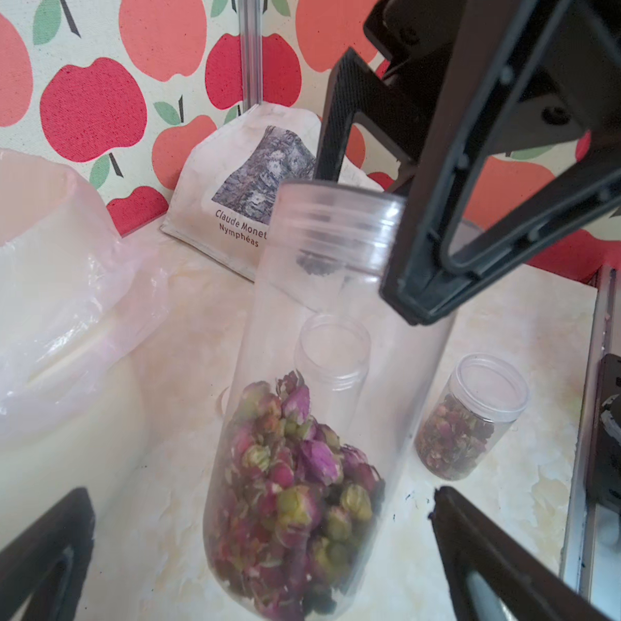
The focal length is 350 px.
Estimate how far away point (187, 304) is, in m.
0.521
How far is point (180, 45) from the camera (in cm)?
64.9
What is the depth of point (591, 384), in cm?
41.2
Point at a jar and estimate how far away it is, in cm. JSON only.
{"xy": [483, 399], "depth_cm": 27.2}
